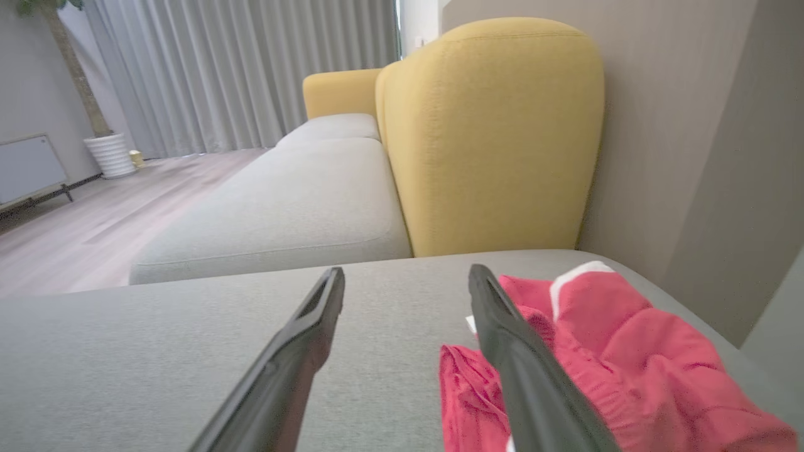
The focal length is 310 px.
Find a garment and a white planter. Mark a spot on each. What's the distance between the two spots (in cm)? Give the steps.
Garment: at (641, 363), depth ~ 19.8 cm
White planter: at (107, 148), depth ~ 267.8 cm
Difference in the image plane ~ 298.0 cm
Depth difference = 267.8 - 19.8 = 248.0 cm
Total distance = sqrt(difference in the image plane**2 + depth difference**2) = sqrt(298.0**2 + 248.0**2) = 387.7 cm
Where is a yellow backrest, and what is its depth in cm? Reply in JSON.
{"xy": [490, 104], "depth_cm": 44.7}
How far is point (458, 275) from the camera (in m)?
0.403
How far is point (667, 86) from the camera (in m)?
0.393
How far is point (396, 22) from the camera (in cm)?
314.2
